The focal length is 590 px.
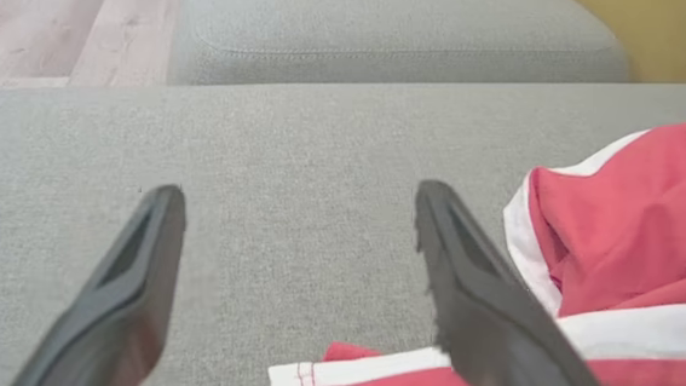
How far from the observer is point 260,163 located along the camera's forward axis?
1.235ft

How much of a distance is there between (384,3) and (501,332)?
0.68 meters

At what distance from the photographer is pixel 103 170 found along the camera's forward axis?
0.36 meters

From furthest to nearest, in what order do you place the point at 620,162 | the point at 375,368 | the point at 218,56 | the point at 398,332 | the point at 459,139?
the point at 218,56
the point at 459,139
the point at 620,162
the point at 398,332
the point at 375,368

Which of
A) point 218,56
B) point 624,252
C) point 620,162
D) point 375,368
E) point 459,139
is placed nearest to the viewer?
point 375,368

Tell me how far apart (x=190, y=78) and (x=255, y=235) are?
38.9 cm

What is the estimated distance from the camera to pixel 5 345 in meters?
0.26

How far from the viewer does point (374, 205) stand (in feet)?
1.14

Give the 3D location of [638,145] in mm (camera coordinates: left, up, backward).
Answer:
(-156, 26, -323)

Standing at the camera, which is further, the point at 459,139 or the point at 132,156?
the point at 459,139

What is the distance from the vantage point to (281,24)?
65.8 cm

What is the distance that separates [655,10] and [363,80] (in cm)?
39.3

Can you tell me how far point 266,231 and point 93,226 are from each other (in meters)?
0.10

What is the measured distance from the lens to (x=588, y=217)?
11.48 inches

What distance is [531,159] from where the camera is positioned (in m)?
0.40

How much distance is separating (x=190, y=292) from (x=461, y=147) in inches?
8.38

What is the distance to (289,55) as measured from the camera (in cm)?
63.8

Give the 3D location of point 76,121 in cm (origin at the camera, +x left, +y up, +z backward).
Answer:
(19.5, 5.2, -41.7)

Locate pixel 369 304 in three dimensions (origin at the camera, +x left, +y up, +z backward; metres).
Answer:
(-0.012, -0.053, -0.289)

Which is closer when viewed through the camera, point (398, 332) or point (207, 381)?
point (207, 381)

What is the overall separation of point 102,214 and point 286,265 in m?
0.11

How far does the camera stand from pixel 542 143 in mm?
419

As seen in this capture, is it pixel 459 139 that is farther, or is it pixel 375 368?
pixel 459 139
